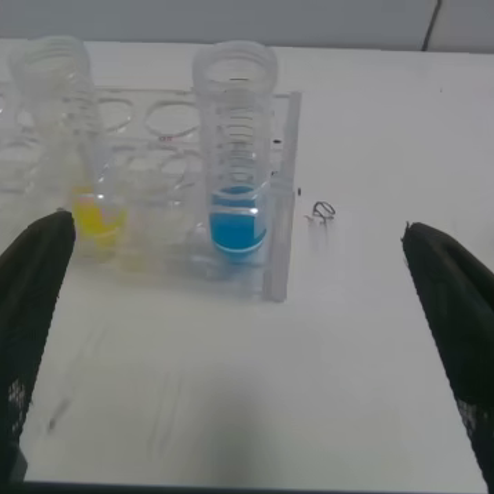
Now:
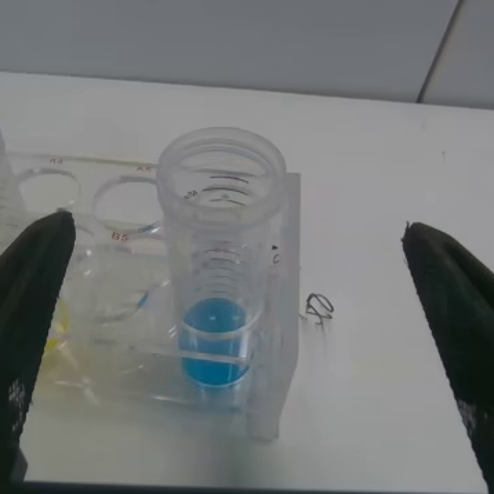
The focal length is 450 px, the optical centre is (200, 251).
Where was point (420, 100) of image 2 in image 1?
[424, 48]
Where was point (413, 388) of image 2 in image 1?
[397, 268]
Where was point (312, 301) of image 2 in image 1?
[318, 207]
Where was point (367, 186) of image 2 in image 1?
[370, 120]
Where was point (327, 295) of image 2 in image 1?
[330, 203]
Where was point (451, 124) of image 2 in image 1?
[451, 67]
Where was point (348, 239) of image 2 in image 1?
[350, 161]
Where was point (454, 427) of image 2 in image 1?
hidden
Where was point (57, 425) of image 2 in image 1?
[118, 293]
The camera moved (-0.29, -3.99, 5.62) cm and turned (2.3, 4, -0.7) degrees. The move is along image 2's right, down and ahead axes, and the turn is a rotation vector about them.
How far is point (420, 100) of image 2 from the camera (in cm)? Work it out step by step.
Same point in image 1: (424, 48)
Lens distortion: small
Corrected for the turn = (424, 48) rotated by (-2.3, -4, 0.7) degrees = (385, 78)
Shift in x = 385 - 420 = -35 px
Pixels from centre = 385 - 200 = 185 px
Depth = (focal length * move right - pixels from centre * move ahead) / shift = (450 * (-0.29) - 185 * 5.62) / (-35) = (-130.5 - 1039.7) / (-35) = -1170.2 / (-35) = 33.4 cm
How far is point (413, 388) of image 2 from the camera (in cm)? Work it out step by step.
Same point in image 1: (397, 268)
Lens distortion: small
Corrected for the turn = (397, 268) rotated by (-2.3, -4, 0.7) degrees = (361, 288)
Shift in y = 288 - 388 = -100 px
Pixels from centre = 288 - 251 = 37 px
Depth = (focal length * move down - pixels from centre * move ahead) / shift = (450 * (-3.99) - 37 * 5.62) / (-100) = (-1795.5 - 207.94) / (-100) = -2003.44 / (-100) = 20.0 cm
